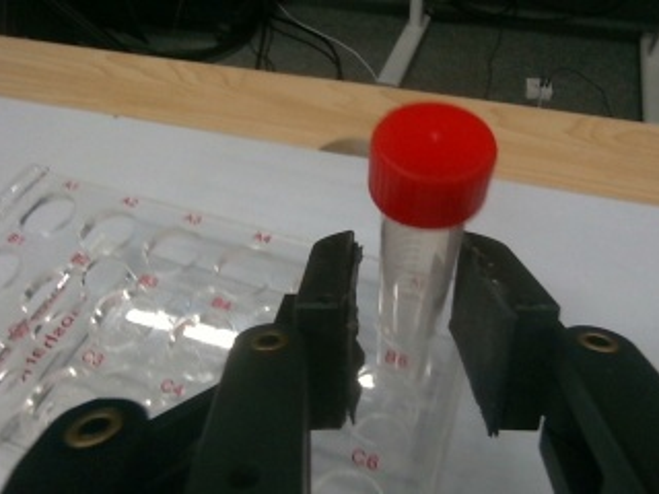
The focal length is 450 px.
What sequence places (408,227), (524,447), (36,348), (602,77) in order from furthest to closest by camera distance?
(602,77)
(524,447)
(36,348)
(408,227)

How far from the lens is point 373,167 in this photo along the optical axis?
64mm

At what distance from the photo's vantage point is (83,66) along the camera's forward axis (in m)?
0.378

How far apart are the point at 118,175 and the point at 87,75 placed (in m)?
0.162

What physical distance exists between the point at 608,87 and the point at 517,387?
1.490 metres

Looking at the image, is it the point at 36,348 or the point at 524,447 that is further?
the point at 524,447

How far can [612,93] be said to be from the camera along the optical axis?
1.222 metres

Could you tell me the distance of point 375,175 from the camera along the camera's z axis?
0.064 metres

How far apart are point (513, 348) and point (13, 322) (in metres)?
0.128

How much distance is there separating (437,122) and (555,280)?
0.157m

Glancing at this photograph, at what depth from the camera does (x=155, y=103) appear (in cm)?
33.9

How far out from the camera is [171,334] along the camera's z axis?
0.121 metres

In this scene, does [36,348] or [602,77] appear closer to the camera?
[36,348]

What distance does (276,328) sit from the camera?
0.241 feet

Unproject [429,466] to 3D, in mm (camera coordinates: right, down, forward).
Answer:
(33, 73, 147)

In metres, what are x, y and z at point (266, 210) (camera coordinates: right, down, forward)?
(-0.032, -0.019, 0.238)

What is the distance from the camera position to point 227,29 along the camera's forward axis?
154.3 centimetres
